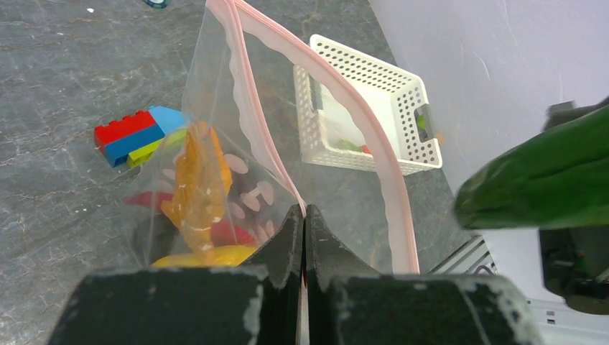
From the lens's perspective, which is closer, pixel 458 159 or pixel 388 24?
pixel 458 159

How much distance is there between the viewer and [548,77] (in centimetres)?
59.3

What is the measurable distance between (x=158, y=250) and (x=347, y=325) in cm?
34.9

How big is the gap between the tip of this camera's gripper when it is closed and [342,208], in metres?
0.40

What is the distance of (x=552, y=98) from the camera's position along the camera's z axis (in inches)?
23.41

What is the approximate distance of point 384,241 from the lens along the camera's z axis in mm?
574

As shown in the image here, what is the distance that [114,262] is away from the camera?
0.34 meters

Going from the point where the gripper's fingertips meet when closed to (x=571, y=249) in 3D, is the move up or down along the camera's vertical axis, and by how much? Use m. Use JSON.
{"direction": "down", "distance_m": 0.038}

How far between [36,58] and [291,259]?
1.449ft

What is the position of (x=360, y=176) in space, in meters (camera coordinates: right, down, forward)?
(0.096, 0.006, 0.591)

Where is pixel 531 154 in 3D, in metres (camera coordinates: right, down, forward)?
(0.068, -0.006, 0.094)

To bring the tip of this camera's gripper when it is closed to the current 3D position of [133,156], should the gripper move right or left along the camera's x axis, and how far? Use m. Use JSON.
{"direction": "left", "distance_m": 0.199}

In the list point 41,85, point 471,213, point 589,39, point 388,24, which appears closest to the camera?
point 471,213

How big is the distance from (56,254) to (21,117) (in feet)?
0.50

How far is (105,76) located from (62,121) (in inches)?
3.08

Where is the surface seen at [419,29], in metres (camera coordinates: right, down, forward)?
(0.271, -0.355, 0.764)

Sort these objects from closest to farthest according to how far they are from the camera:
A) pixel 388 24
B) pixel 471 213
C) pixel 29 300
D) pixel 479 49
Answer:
pixel 471 213, pixel 29 300, pixel 479 49, pixel 388 24

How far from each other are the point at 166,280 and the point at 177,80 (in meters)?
0.47

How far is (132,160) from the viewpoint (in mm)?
355

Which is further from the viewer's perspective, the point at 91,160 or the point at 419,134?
the point at 419,134

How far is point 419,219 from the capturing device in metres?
0.65

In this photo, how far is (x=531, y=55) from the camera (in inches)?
23.85

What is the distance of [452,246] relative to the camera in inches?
27.10

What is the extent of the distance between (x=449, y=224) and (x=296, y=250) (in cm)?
70.1

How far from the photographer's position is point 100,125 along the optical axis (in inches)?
14.64

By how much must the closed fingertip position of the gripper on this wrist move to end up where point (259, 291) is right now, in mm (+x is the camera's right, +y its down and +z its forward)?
(-4, -5, -115)

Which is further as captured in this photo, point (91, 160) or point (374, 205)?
point (374, 205)
